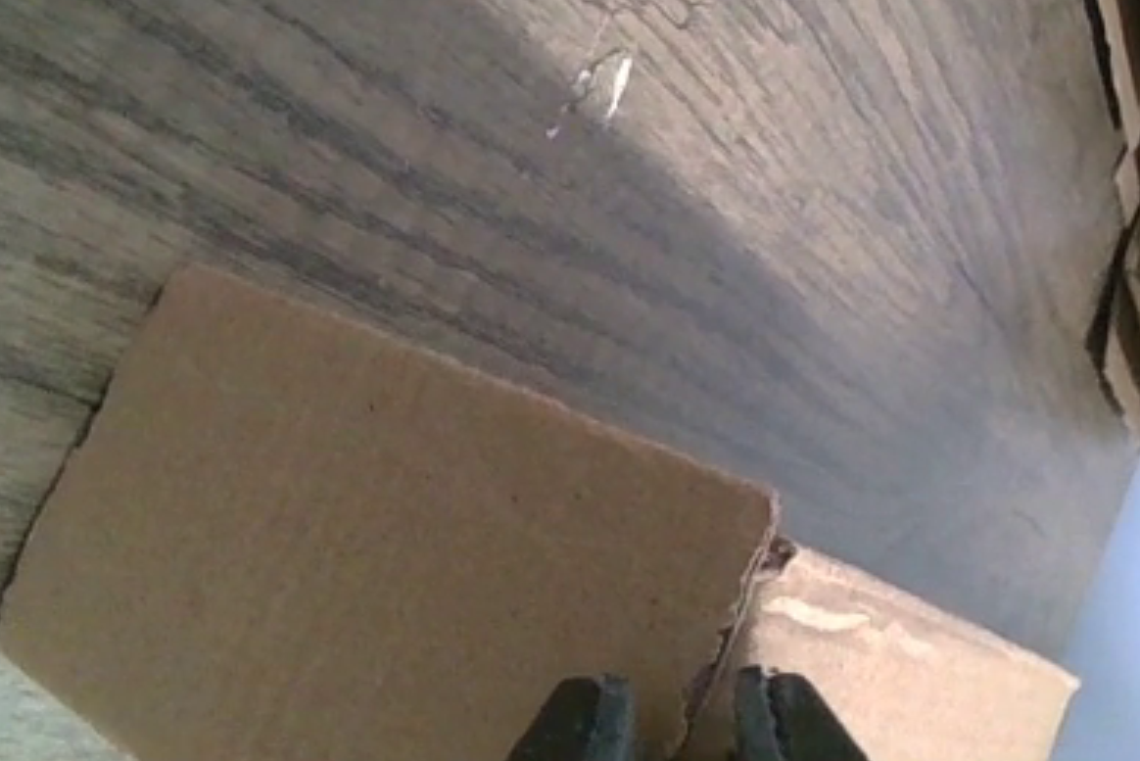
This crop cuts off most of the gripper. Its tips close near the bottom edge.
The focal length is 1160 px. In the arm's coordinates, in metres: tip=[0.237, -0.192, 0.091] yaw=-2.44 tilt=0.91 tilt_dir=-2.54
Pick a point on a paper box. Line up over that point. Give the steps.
Paper box: pixel (321, 559)
Going straight down, the gripper lands at: (503, 631)
Error right in the picture ≈ -0.003 m
Error up in the picture ≈ -0.002 m
Picture right, in the arm's axes = (cos(yaw), sin(yaw)) = (cos(-2.44), sin(-2.44)) = (-0.764, -0.645)
Picture up, in the arm's axes = (-sin(yaw), cos(yaw)) = (0.645, -0.764)
Move = error right * picture right + error up * picture up = -0.003 * (-0.764, -0.645) + (-0.002) * (0.645, -0.764) = (0.001, 0.003) m
Target = tip + move = (0.237, -0.192) + (0.001, 0.003) = (0.238, -0.189) m
Length of the move = sqrt(0.001^2 + 0.003^2) = 0.003 m
Already lined up (within 0.02 m)? 0.003 < 0.02, so yes
